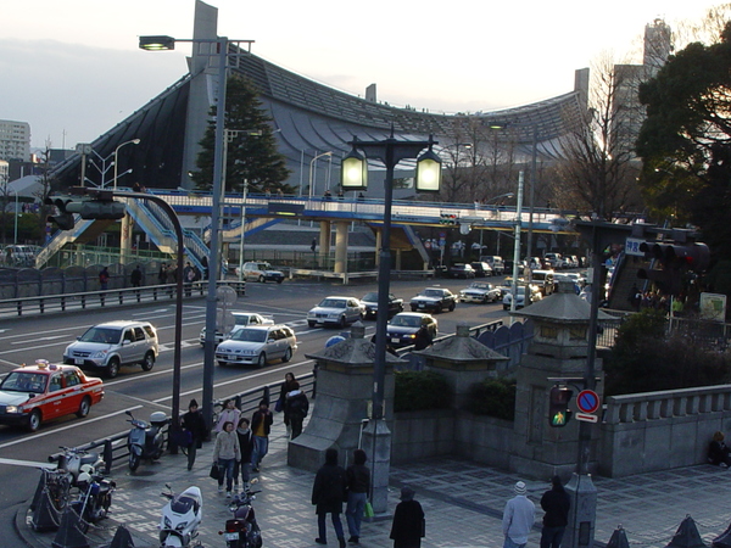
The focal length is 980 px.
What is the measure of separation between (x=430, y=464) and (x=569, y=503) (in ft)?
23.6

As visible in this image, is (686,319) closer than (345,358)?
No

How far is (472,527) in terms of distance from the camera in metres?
15.9

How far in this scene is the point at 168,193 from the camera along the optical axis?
218 feet

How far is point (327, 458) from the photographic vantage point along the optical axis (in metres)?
14.2

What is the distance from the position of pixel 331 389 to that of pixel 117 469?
15.2 feet

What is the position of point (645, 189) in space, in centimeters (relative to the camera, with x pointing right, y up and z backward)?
(1467, 445, -5192)

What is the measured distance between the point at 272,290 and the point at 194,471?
131 ft

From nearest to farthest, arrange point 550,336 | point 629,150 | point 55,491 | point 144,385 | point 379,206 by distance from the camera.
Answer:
1. point 55,491
2. point 550,336
3. point 144,385
4. point 629,150
5. point 379,206

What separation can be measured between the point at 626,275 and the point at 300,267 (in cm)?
3049

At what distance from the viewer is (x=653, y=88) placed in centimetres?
4686

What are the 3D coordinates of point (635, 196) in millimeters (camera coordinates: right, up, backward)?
(20392, 5848, -74742)

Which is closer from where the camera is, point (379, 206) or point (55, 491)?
point (55, 491)

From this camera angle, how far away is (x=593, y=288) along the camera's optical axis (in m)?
14.0

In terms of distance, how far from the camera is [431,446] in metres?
21.2

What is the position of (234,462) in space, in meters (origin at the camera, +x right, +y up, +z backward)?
(-2.40, -3.45, -17.97)

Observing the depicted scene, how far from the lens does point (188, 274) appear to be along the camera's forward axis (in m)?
56.9

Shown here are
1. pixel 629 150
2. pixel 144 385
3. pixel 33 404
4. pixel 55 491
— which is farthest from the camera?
pixel 629 150

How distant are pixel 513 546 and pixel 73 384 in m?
14.8

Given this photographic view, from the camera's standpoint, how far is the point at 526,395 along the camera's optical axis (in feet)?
64.9

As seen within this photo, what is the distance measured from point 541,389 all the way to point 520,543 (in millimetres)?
6476

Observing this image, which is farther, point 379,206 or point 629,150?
point 379,206

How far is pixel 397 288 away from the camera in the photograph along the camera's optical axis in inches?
2517
